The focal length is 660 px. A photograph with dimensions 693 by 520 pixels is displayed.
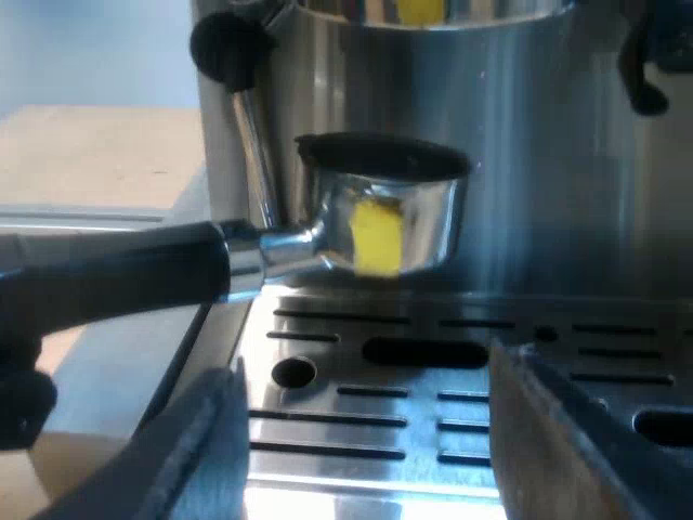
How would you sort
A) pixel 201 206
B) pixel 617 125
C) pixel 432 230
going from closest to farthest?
1. pixel 432 230
2. pixel 617 125
3. pixel 201 206

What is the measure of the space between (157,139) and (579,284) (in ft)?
1.51

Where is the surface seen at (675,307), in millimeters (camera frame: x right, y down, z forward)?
(149, 17, 312)

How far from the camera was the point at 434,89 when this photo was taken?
27.4 cm

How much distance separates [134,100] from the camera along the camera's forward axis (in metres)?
0.71

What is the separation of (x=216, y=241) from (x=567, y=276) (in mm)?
179

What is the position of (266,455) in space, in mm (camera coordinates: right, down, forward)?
(-33, 69, 249)

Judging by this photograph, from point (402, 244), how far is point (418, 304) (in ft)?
0.35

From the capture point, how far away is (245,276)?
0.702 feet

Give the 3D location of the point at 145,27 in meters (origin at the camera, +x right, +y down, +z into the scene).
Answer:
(-0.214, -0.249, 0.679)

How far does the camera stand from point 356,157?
0.758 feet

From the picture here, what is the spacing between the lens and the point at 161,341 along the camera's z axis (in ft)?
1.03

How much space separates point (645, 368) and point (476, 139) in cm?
12.1

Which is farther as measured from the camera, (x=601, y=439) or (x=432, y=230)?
(x=432, y=230)

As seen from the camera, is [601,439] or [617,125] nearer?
[601,439]

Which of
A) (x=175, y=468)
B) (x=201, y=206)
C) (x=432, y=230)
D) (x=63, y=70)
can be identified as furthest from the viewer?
(x=63, y=70)

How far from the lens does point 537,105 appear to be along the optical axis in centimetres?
27.5

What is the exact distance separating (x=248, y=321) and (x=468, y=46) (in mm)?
157

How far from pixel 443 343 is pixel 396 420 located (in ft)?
0.17

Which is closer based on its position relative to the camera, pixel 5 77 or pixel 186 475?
pixel 186 475

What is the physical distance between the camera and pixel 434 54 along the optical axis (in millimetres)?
267

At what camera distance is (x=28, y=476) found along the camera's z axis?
0.31 m

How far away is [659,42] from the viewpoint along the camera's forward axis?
225 mm
